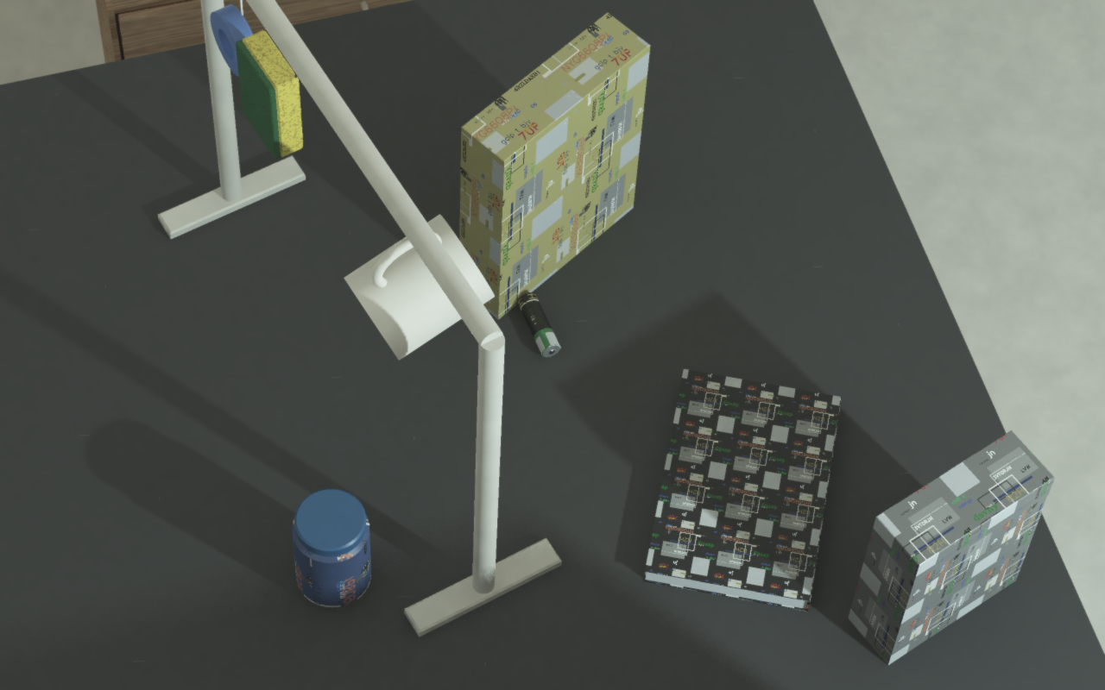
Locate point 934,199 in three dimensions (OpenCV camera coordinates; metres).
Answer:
(0.566, -0.216, 4.120)

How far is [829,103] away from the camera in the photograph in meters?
3.063

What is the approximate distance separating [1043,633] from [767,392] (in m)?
0.369

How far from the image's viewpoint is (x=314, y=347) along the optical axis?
286.6 centimetres

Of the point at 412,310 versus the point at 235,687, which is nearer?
the point at 412,310

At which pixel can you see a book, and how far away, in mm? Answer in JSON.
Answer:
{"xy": [743, 490], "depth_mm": 2768}

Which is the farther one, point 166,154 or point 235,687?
point 166,154

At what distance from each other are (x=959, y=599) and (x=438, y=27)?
90.0 centimetres

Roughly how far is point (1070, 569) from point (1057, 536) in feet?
0.171

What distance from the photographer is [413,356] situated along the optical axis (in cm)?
286.4

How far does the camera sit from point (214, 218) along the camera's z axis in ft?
9.657

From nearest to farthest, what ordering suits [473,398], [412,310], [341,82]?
[412,310]
[473,398]
[341,82]

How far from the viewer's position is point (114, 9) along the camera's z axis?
3454mm

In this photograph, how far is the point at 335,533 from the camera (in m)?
2.616

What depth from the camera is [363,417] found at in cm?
282.2

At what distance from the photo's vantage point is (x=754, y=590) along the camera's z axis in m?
2.708

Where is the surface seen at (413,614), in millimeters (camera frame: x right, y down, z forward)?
(-135, 261, 2690)

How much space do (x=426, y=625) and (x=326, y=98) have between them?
1.783ft
